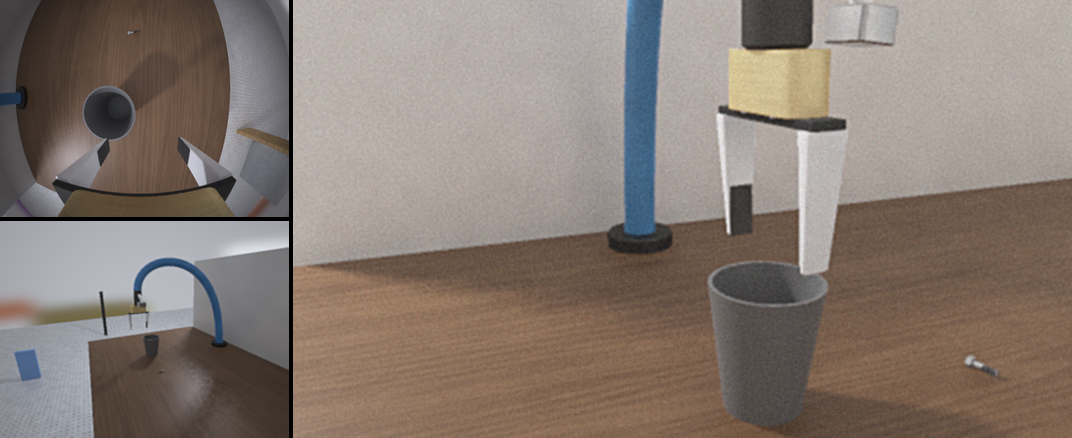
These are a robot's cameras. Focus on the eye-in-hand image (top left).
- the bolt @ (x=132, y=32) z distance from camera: 24.8 cm
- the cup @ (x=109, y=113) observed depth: 27.1 cm
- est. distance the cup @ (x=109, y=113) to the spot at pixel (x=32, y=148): 40.0 cm
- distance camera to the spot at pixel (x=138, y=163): 29.4 cm
